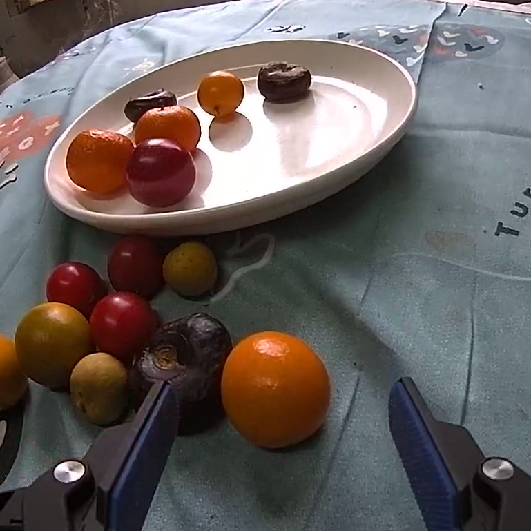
**An arm moving in from the image's left side grabs the first object it reaches horizontally. Which is it, the small orange at (275, 389) or the wrinkled dark date?**
the wrinkled dark date

**To stop the small orange at (275, 389) from being pushed sideways into the wrinkled dark date, which side of the small orange at (275, 389) should a stopper go on, left or right, as the camera sees it?**
left

